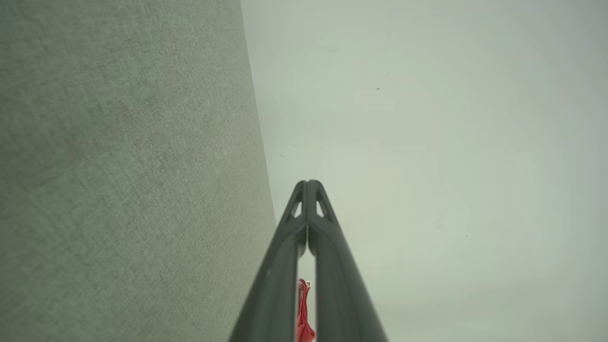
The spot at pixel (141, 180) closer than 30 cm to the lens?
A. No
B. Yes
B
